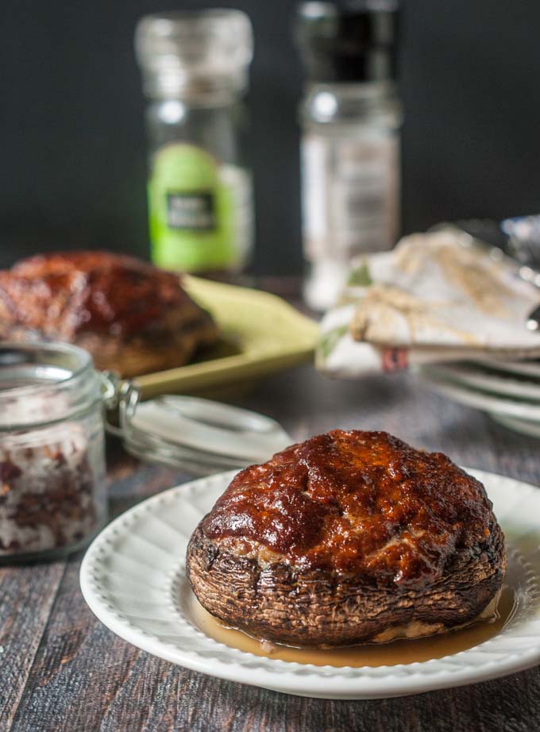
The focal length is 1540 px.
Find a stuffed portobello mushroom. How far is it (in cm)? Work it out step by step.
Pixel: (349, 544)
Endpoints: (189, 553), (501, 537)
Size in the image = sqrt((501 - 189)**2 + (553 - 537)**2) = 312 px
Physical size ~ 10.3 cm
Distance from the camera = focal length * physical size / size in the image = 1540 * 10.3 / 312 = 50.8 cm
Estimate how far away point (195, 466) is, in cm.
67.9
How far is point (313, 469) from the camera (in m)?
0.529
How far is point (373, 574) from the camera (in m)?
0.494
